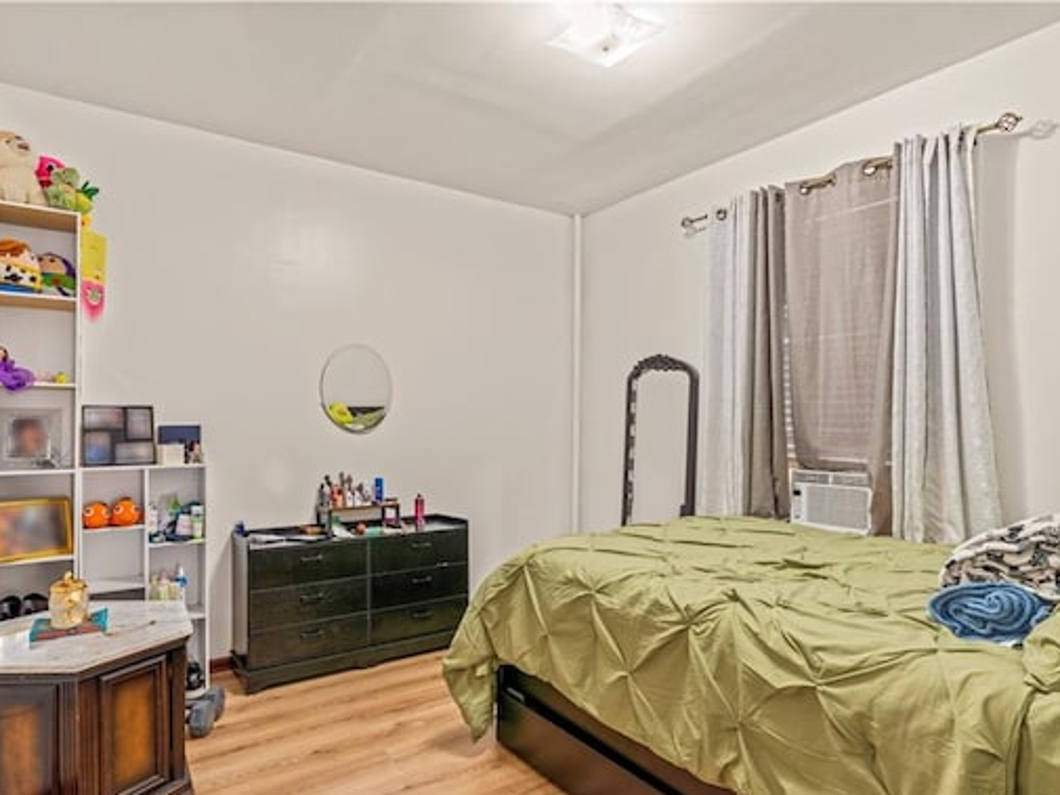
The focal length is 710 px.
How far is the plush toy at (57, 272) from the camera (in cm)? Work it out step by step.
Edge pixels: (55, 253), (55, 294)
Physical size ≈ 16.9 cm
Size in pixels = 294 - 253 = 41 px
Distance from the camera = focal length · physical size / size in pixels = 710 · 16.9 / 41 = 292.7 cm
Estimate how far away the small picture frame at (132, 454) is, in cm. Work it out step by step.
Edge pixels: (114, 453), (155, 452)
Physical size ≈ 18.1 cm
Size in pixels = √((155 - 114)² + (453 - 452)²) = 41 px
Distance from the camera = focal length · physical size / size in pixels = 710 · 18.1 / 41 = 313.4 cm
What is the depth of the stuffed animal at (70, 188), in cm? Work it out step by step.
Edge pixels: (42, 186), (94, 202)
Physical size ≈ 21.4 cm
Size in pixels = √((94 - 42)² + (202 - 186)²) = 54 px
Distance from the camera = focal length · physical size / size in pixels = 710 · 21.4 / 54 = 281.4 cm
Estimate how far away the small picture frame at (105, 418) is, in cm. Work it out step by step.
Edge pixels: (81, 417), (124, 418)
Physical size ≈ 18.5 cm
Size in pixels = √((124 - 81)² + (418 - 417)²) = 43 px
Distance from the camera = focal length · physical size / size in pixels = 710 · 18.5 / 43 = 305.5 cm
